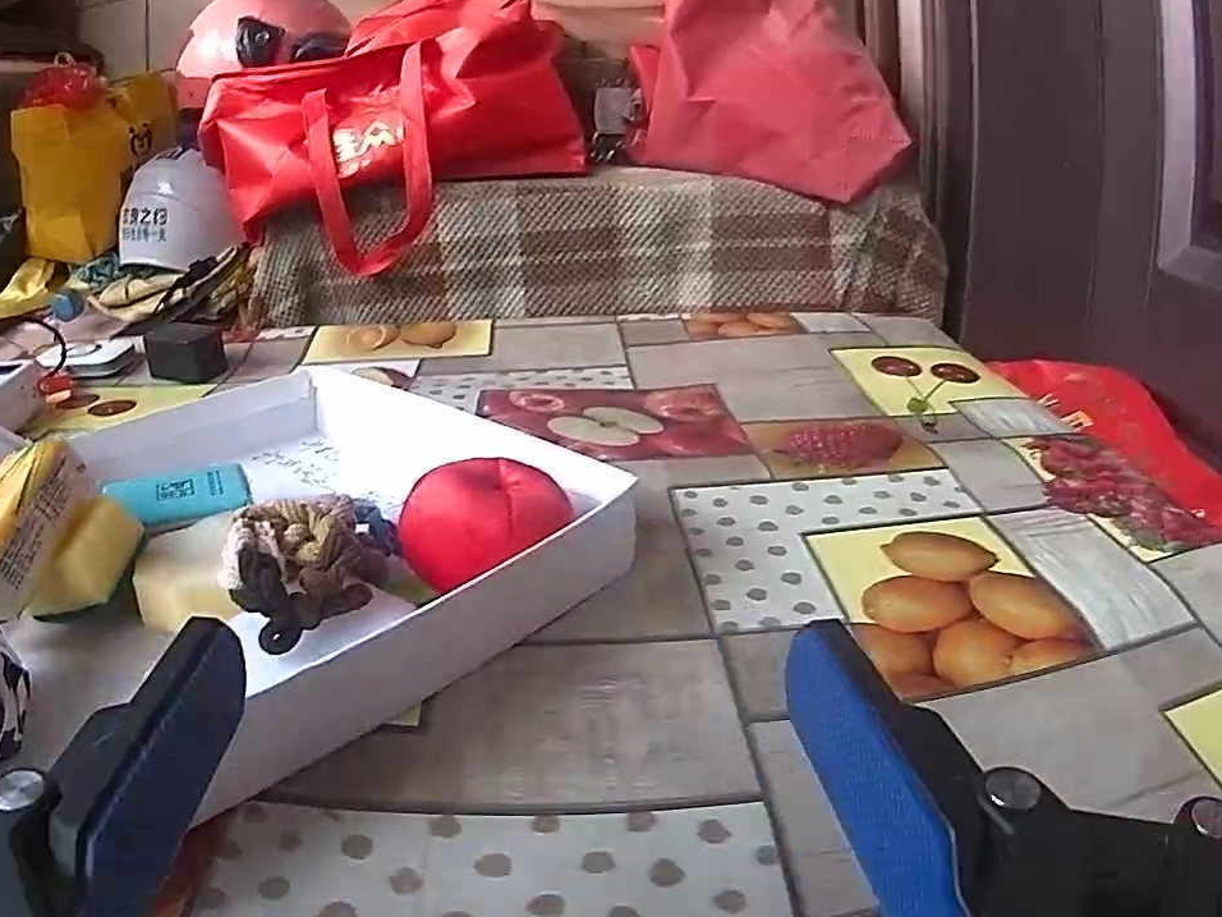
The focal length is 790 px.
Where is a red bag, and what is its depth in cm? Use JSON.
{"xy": [442, 86], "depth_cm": 73.3}
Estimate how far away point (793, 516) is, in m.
0.36
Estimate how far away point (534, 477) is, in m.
0.31
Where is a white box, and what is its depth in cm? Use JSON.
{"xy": [307, 431], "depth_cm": 47.3}
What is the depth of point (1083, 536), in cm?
30.4
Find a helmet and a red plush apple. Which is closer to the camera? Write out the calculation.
Helmet: at (179, 224), depth ~ 89.5 cm
Red plush apple: at (471, 513), depth ~ 27.9 cm
Compare the depths: 27.9 < 89.5
Closer to the camera: red plush apple
